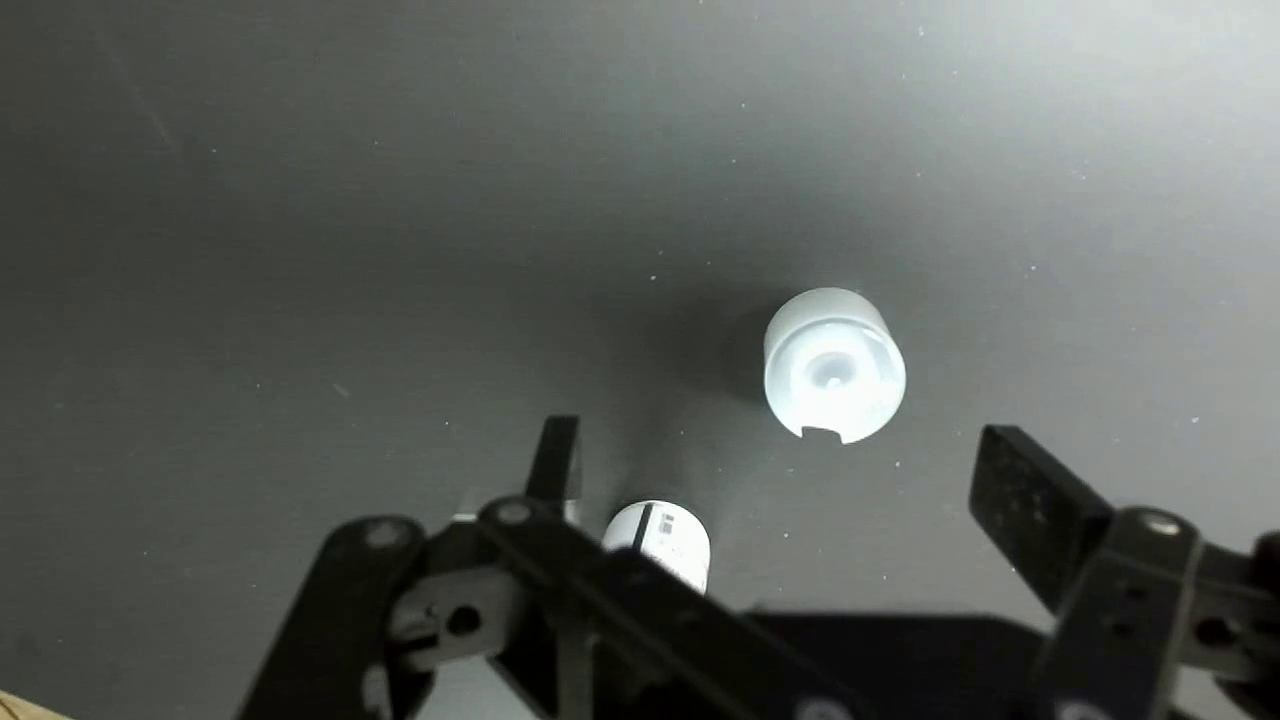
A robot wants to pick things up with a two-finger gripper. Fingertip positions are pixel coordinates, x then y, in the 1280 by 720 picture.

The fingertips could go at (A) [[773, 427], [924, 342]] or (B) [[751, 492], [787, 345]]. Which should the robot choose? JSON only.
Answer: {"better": "A", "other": "finger_hits_object"}

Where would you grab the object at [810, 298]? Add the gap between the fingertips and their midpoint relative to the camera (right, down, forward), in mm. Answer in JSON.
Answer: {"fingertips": [[744, 377], [916, 338]], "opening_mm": 82, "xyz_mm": [87, -2, 349]}

